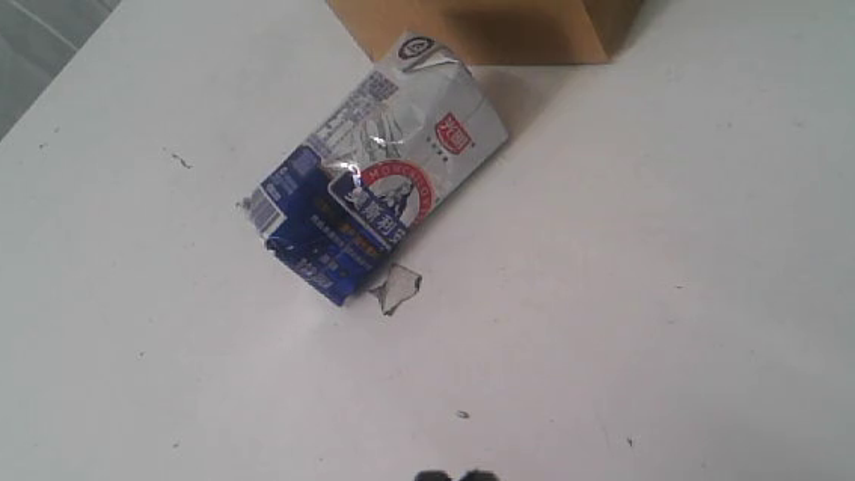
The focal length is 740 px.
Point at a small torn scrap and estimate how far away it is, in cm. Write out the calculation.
Position in the image: (403, 285)
Edge pixels: (380, 304), (412, 272)
Apparent size = √((412 - 380)² + (304 - 272)²) = 45 px
Actual size ≈ 1.8 cm
Depth = focal length · actual size / apparent size = 740 · 1.8 / 45 = 29.6 cm
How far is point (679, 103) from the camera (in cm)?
26.0
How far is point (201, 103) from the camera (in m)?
0.45
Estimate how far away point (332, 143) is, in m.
0.27
